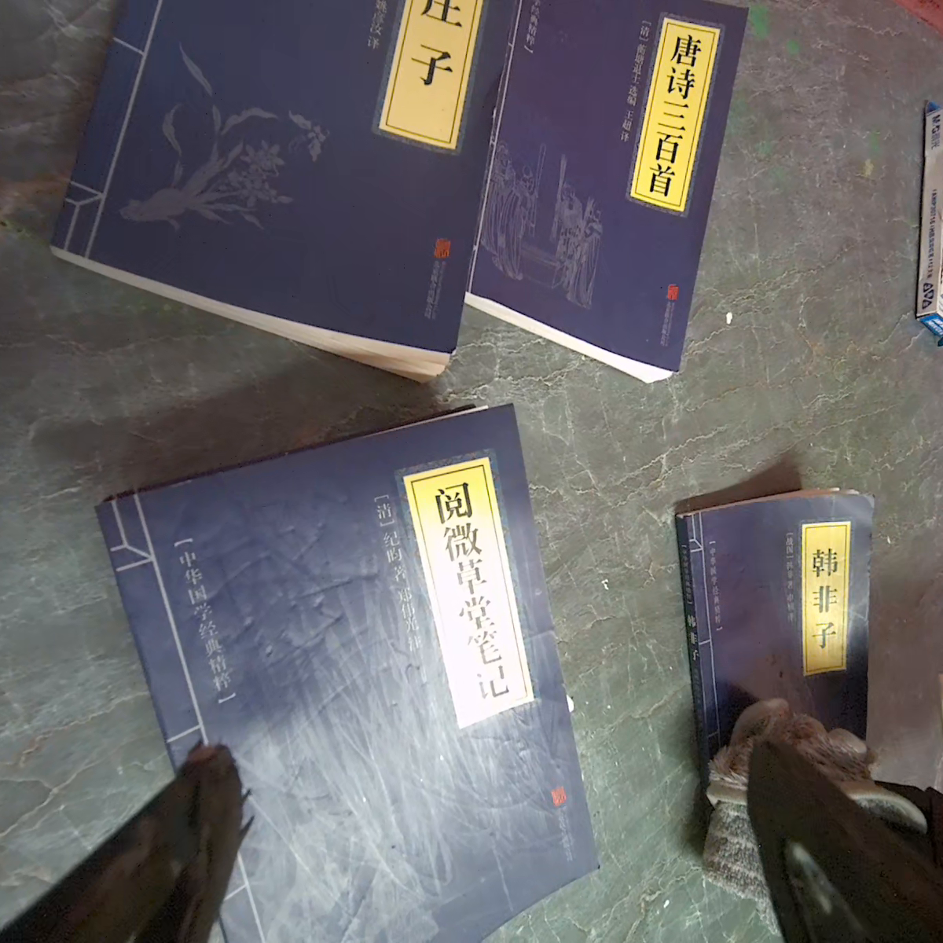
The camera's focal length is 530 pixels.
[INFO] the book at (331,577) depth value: 0.171 m
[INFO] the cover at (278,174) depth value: 0.190 m
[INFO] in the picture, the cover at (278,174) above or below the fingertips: Above
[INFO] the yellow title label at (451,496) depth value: 0.181 m
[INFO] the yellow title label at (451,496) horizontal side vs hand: Left
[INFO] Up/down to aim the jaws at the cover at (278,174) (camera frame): Up
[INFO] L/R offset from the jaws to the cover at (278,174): Left 0.078 m
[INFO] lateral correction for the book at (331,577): Left
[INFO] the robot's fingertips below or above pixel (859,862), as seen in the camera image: Above
